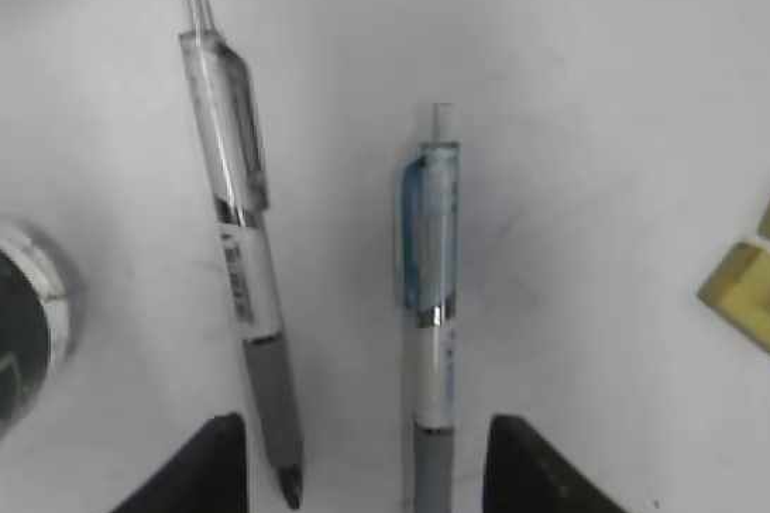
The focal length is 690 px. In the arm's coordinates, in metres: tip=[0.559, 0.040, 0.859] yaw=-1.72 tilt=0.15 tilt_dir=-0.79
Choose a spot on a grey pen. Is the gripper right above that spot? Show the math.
Grey pen: pixel (429, 199)
Where the gripper would land: (332, 313)
Offset right in the image ≈ 0.026 m
Offset up in the image ≈ 0.034 m
Image right, in the arm's axes = (cos(yaw), sin(yaw)) = (cos(-1.72), sin(-1.72)) = (-0.149, -0.989)
Image up, in the arm's axes = (-sin(yaw), cos(yaw)) = (0.989, -0.149)
Move = offset right · image right + offset up · image up = 0.026 · (-0.149, -0.989) + 0.034 · (0.989, -0.149) = (0.030, -0.031) m
New position = tip + move = (0.559, 0.040) + (0.030, -0.031) = (0.589, 0.009) m
Distance to move = √(0.030² + (-0.031)²) = 0.043 m
Lined up (within 0.02 m)? 0.043 ≥ 0.02, so no
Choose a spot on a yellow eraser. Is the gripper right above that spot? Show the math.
Yellow eraser: pixel (752, 291)
Where the gripper would land: (332, 313)
Offset right in the image ≈ 0.122 m
Offset up in the image ≈ 0.007 m
Image right, in the arm's axes = (cos(yaw), sin(yaw)) = (cos(-1.72), sin(-1.72)) = (-0.149, -0.989)
Image up, in the arm's axes = (-sin(yaw), cos(yaw)) = (0.989, -0.149)
Move = offset right · image right + offset up · image up = 0.122 · (-0.149, -0.989) + 0.007 · (0.989, -0.149) = (-0.011, -0.122) m
New position = tip + move = (0.559, 0.040) + (-0.011, -0.122) = (0.548, -0.082) m
Distance to move = √((-0.011)² + (-0.122)²) = 0.122 m
Lined up (within 0.02 m)? 0.122 ≥ 0.02, so no
